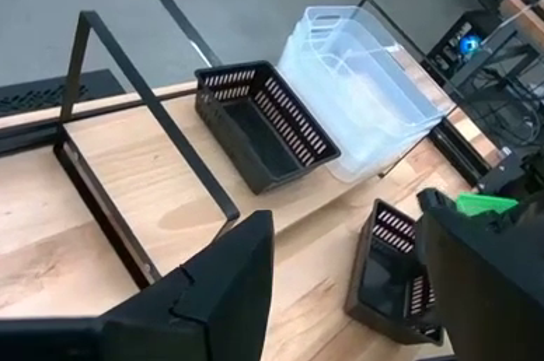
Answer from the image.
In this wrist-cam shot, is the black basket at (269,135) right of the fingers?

No

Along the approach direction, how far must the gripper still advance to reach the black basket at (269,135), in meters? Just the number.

0.423

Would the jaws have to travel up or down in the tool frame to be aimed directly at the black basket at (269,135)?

down

